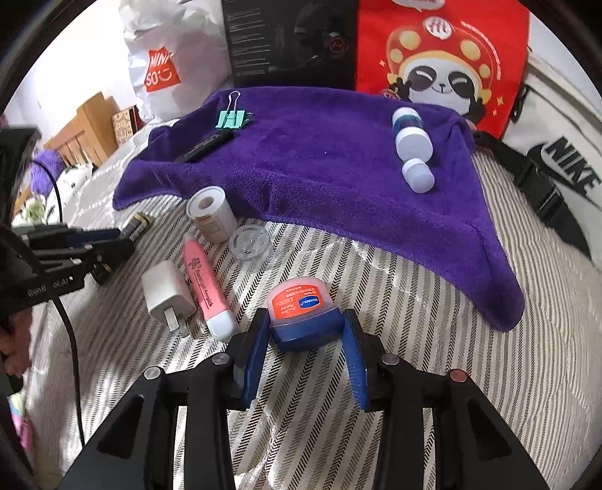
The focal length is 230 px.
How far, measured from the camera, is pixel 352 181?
0.183 metres

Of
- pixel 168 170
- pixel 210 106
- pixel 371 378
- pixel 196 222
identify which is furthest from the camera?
pixel 210 106

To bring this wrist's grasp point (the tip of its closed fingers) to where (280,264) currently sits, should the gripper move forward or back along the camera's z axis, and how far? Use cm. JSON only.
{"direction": "forward", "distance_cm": 2.0}

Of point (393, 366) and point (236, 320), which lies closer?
point (393, 366)

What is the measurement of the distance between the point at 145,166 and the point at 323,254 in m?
0.194

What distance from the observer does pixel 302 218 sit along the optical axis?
6.18 inches

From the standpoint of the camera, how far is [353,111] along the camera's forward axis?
24.9 cm

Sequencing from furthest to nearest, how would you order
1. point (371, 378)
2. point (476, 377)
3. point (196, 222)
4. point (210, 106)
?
point (210, 106), point (196, 222), point (476, 377), point (371, 378)

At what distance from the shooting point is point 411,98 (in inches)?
9.15

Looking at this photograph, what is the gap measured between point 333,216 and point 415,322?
83mm

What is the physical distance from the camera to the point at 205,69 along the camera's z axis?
26.5 centimetres

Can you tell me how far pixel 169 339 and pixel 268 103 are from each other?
0.313m

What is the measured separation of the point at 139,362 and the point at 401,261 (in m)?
0.188

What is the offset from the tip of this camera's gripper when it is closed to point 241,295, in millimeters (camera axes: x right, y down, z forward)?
(-41, -12, 10)

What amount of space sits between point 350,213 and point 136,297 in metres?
0.166

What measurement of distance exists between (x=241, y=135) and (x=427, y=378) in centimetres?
28.7

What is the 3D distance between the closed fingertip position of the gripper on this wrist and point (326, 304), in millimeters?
22

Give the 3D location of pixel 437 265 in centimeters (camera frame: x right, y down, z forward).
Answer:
(8.5, 0.6, 13.2)

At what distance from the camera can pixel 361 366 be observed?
0.074 m

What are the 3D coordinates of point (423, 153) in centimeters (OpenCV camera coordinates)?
(11.0, -9.6, 18.1)

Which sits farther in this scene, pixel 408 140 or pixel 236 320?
pixel 408 140

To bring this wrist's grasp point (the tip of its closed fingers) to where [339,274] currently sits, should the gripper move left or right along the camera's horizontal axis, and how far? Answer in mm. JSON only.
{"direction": "right", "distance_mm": 20}

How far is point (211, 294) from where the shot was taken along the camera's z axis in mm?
127

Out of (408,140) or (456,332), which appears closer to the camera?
(456,332)

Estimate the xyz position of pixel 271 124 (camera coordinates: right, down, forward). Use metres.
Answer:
(-0.043, -0.164, 0.254)

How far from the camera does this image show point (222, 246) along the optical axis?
0.526ft

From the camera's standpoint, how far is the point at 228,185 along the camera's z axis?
0.151m
